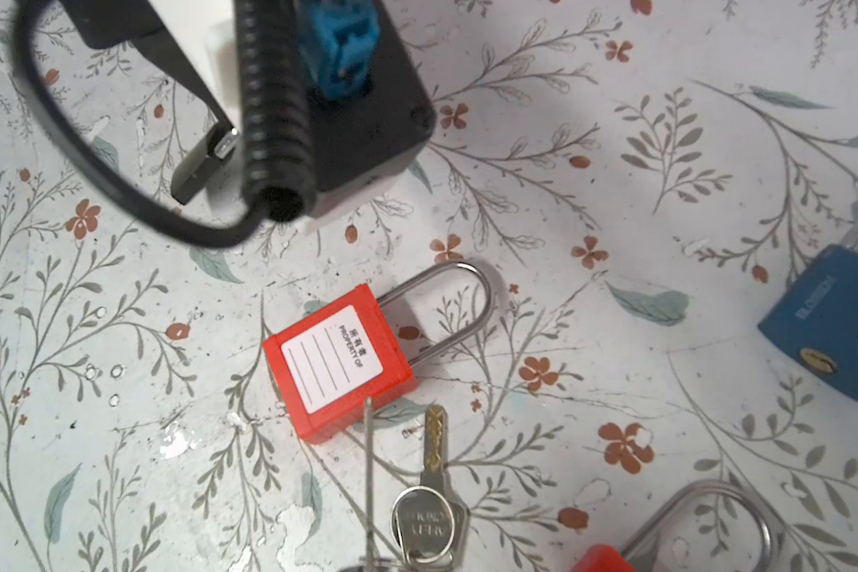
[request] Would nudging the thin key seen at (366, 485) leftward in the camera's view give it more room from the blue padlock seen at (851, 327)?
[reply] yes
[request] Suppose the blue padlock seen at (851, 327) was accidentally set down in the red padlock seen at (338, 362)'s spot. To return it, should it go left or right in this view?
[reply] right
